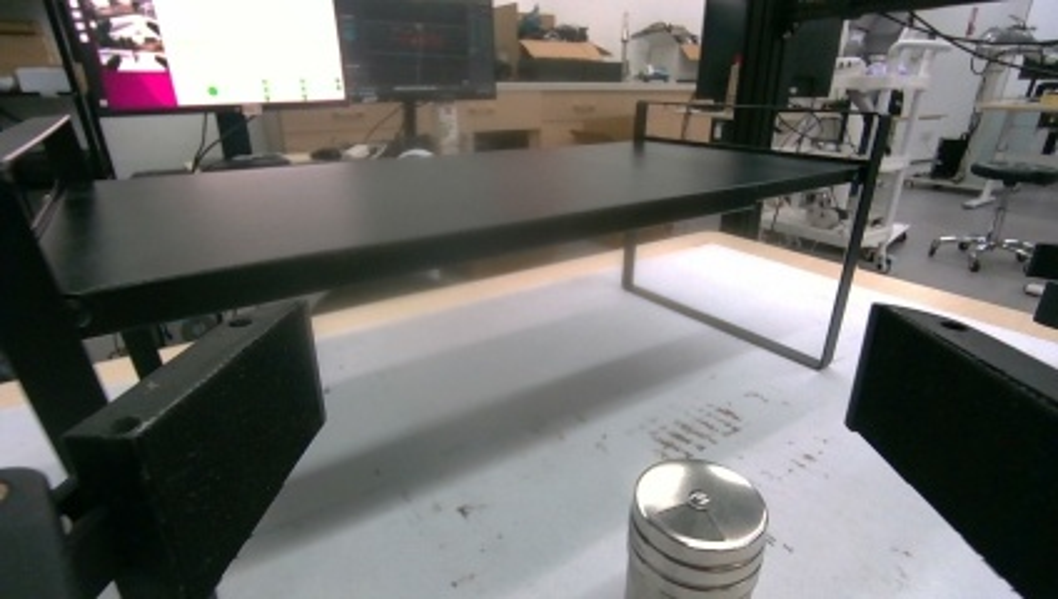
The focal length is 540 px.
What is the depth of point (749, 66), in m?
1.389
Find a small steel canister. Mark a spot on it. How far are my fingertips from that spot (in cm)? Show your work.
Where the fingertips would meet: pixel (575, 336), depth ≈ 11.4 cm
Small steel canister: pixel (699, 512), depth ≈ 16.2 cm
Forward = object depth - fingertip depth = 16.2 - 11.4 = 4.8 cm
Right of the fingertips ≈ 4.1 cm
Down from the fingertips ≈ 5.6 cm
Distance = sqrt(forward^2 + right^2 + down^2) = sqrt(4.8^2 + 4.1^2 + 5.6^2) = 8.4 cm
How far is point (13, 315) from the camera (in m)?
0.125
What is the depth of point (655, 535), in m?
0.158
